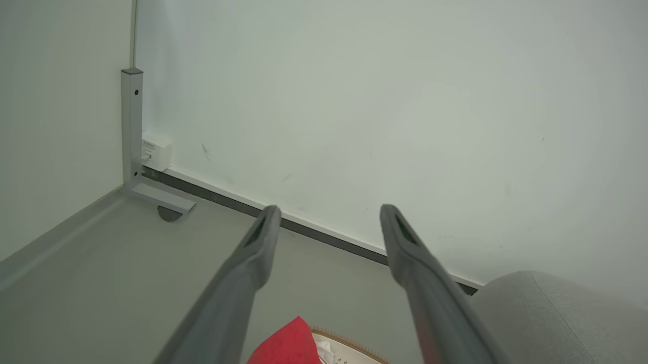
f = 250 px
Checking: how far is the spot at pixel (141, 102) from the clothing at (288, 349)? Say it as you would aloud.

Sixty-two centimetres.

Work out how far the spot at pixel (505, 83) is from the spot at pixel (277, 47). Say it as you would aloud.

Fifty-seven centimetres.

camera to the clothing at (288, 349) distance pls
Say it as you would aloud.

Thirty-eight centimetres.

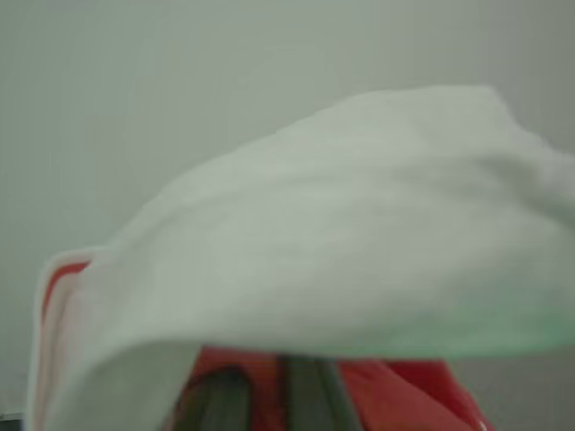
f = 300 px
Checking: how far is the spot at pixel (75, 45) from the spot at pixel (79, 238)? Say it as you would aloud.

Forty-two centimetres.

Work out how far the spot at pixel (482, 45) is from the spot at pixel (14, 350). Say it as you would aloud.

One hundred thirty-five centimetres.

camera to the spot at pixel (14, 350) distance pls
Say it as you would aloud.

Seventy-two centimetres.

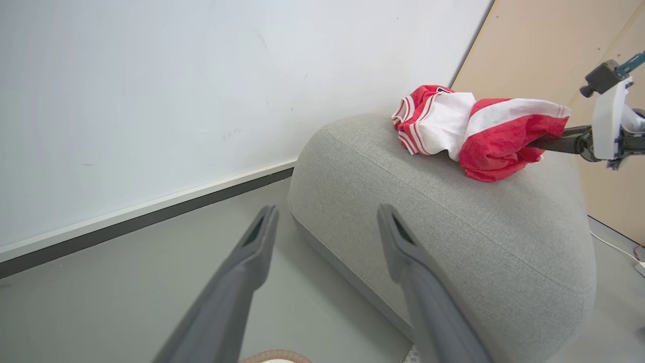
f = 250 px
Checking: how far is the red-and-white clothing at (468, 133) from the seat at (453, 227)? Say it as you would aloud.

Fifteen centimetres.

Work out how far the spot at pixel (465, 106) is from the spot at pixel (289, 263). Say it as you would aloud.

Fifty centimetres.

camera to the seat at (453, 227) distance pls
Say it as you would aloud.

Thirty-seven centimetres.

